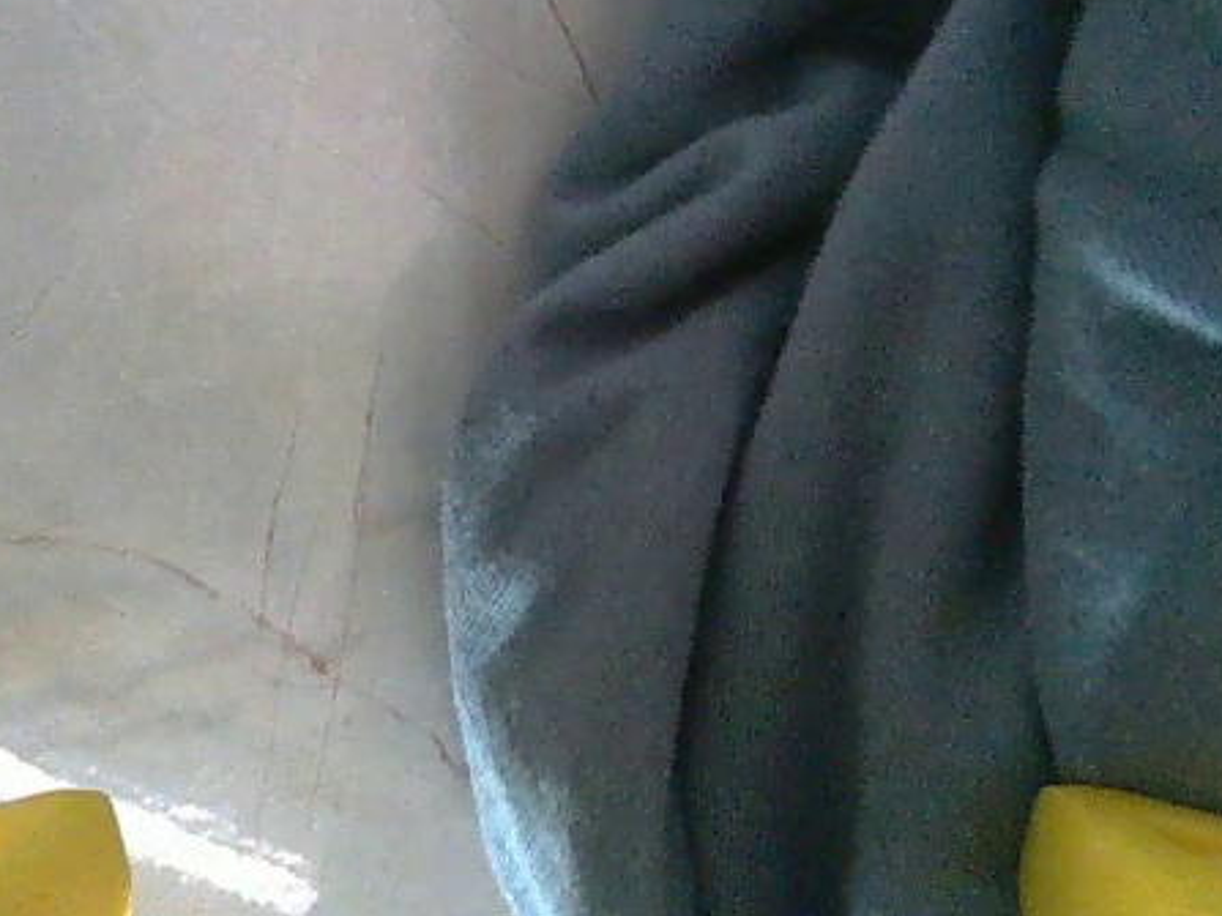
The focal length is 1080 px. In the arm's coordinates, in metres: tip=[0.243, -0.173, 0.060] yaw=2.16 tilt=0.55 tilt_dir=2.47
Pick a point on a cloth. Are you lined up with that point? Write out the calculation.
Cloth: pixel (936, 329)
Spot straight below the gripper: (526, 797)
Error right in the picture ≈ 0.039 m
Error up in the picture ≈ 0.042 m
Picture right, in the arm's axes = (cos(yaw), sin(yaw)) = (cos(2.16), sin(2.16)) = (-0.556, 0.831)
Picture up, in the arm's axes = (-sin(yaw), cos(yaw)) = (-0.831, -0.556)
Move = error right × picture right + error up × picture up = 0.039 × (-0.556, 0.831) + 0.042 × (-0.831, -0.556) = (-0.057, 0.009) m
Target = tip + move = (0.243, -0.173) + (-0.057, 0.009) = (0.186, -0.164) m
Distance to move = √((-0.057)² + 0.009²) = 0.058 m
Lined up (within 0.02 m)? 0.058 ≥ 0.02, so no
